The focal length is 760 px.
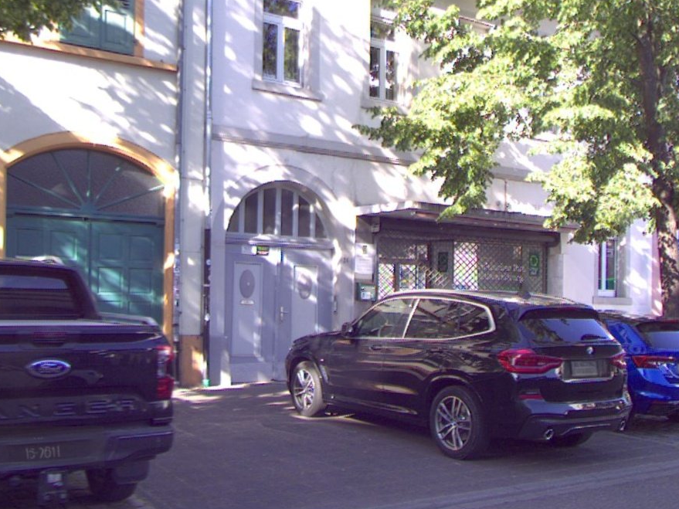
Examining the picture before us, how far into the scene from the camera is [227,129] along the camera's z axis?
13270mm

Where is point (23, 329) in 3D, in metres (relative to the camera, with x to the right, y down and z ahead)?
(-1.87, 0.42, 4.34)

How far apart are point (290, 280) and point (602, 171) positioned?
5934 mm

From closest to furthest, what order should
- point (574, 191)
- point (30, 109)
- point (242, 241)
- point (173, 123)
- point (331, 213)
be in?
1. point (574, 191)
2. point (30, 109)
3. point (173, 123)
4. point (242, 241)
5. point (331, 213)

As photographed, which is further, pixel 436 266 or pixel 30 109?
pixel 436 266

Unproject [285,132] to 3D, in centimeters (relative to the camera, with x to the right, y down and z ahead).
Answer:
(-101, -213, 1394)

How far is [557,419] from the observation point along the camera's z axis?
749 cm

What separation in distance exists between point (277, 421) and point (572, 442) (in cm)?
334

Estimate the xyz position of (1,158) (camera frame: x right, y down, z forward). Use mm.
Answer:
(-5103, -1387, 11179)

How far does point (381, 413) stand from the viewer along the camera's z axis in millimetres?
10045

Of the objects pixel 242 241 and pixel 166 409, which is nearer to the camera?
pixel 166 409

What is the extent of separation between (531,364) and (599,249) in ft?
42.7

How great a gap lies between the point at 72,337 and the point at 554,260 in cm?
1505

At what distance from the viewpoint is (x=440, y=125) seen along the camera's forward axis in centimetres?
1161

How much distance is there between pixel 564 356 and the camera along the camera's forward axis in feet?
24.7

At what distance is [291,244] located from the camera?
47.0 feet

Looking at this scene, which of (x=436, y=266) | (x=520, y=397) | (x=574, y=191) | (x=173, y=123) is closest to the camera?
(x=520, y=397)

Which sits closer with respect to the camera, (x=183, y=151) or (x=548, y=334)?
(x=548, y=334)

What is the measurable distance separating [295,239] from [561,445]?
7205 millimetres

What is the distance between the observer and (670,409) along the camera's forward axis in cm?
1066

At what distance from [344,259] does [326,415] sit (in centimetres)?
536

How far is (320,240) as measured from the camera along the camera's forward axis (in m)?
14.7

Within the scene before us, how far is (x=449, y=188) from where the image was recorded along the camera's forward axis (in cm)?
1349
